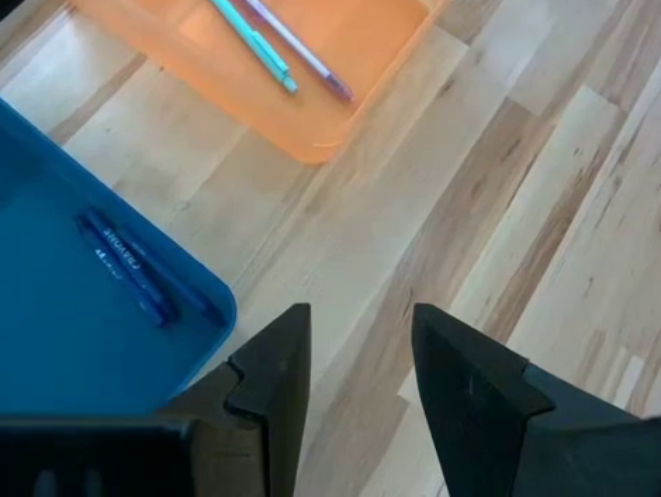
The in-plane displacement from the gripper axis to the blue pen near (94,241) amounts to 0.153 m left and 0.036 m down.
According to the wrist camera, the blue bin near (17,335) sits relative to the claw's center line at 0.083 m down.
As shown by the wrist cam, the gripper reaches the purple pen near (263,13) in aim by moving up.
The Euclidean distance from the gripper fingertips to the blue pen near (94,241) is 0.228 m.
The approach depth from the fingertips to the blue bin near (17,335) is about 0.133 m.
